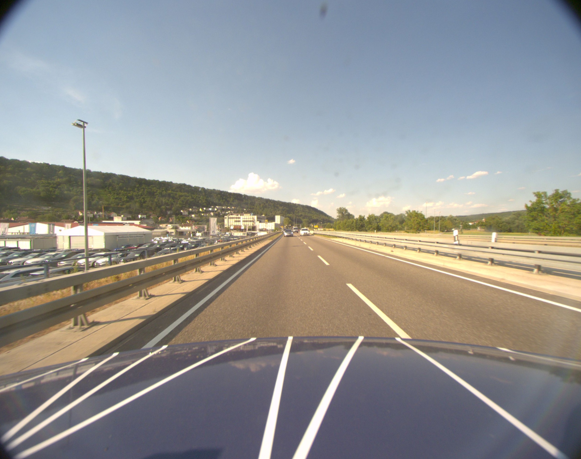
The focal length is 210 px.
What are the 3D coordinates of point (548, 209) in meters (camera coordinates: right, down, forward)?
(32.44, -2.48, 26.19)

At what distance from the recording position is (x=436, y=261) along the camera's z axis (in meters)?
8.50

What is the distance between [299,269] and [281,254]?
5236mm

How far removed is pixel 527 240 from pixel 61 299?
23391 millimetres

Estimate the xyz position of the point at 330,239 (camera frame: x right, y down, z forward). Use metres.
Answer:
(4.86, 1.20, 25.43)

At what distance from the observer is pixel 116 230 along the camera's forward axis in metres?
43.4

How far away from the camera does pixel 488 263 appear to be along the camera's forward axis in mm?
7781

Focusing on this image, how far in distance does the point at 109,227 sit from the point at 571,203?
74954 millimetres

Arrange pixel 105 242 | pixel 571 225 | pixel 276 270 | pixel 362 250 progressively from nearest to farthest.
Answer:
pixel 276 270 < pixel 362 250 < pixel 571 225 < pixel 105 242

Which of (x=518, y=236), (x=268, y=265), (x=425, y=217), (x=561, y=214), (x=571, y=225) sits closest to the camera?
(x=268, y=265)

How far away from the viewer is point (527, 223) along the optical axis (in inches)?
1117

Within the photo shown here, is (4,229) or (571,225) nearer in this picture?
(571,225)

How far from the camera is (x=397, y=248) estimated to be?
13185 millimetres

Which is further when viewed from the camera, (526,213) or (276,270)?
(526,213)

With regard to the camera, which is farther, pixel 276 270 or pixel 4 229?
pixel 4 229

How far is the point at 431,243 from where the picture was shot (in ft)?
31.8

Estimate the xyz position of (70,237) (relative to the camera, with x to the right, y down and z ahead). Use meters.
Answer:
(-42.53, 1.52, 40.60)

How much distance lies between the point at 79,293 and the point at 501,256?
1036 cm

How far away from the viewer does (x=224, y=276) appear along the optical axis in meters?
7.43

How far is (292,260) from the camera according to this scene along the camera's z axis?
9996 mm

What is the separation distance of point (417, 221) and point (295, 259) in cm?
5343

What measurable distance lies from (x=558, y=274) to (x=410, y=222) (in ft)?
184

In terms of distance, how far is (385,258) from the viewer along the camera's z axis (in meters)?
9.99
